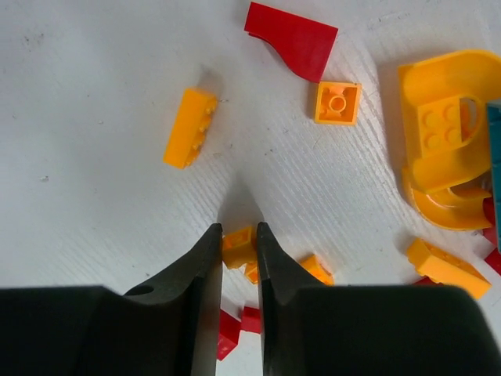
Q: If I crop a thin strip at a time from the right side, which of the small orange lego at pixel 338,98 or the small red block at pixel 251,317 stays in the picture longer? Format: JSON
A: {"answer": "the small red block"}
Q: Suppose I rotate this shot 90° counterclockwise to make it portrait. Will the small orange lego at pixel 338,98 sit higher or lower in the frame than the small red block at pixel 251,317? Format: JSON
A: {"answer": "higher"}
